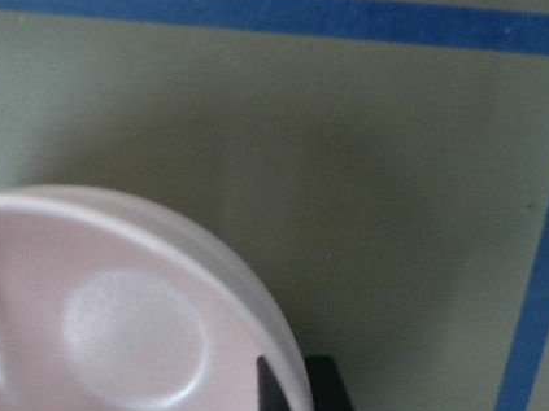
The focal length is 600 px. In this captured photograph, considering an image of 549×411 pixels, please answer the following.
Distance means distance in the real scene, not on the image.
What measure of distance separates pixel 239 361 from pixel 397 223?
0.195 feet

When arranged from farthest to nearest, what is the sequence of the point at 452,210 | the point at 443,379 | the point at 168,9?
the point at 443,379, the point at 452,210, the point at 168,9

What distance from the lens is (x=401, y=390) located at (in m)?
0.19

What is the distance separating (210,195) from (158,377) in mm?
61

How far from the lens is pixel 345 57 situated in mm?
150

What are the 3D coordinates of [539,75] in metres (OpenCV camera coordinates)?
(0.066, -0.033, 0.152)

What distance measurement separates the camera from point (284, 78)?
15.2 centimetres

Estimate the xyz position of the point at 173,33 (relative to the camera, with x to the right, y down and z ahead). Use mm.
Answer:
(-25, -43, 148)

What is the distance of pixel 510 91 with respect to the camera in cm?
15.3

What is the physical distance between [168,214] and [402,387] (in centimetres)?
9.0

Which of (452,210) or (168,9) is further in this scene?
(452,210)

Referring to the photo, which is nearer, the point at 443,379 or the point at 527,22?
the point at 527,22

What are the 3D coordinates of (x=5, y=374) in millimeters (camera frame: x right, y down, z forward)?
(-80, 50, 179)

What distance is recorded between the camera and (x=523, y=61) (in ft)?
0.49

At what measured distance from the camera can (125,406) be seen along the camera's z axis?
18.7 cm

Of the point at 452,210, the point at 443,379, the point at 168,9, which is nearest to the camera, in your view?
the point at 168,9

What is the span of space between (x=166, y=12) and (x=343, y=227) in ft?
0.24

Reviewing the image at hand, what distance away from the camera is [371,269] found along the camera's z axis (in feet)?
0.56

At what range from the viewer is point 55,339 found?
0.18 metres

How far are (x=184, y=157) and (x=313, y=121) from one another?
35mm

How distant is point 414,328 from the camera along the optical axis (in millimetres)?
180

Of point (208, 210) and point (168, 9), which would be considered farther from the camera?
point (208, 210)

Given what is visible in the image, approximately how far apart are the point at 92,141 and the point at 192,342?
0.215 ft
